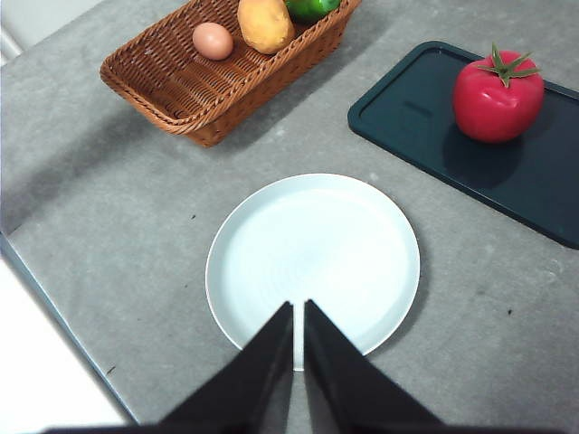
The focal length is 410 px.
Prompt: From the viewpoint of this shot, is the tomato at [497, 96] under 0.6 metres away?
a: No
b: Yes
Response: b: Yes

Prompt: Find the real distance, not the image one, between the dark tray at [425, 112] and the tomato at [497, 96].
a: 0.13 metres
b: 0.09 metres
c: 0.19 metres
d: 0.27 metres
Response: b: 0.09 metres

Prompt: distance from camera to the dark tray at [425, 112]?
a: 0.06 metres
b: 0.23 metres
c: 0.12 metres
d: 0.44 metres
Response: d: 0.44 metres

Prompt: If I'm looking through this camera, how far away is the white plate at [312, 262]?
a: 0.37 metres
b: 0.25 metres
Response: a: 0.37 metres

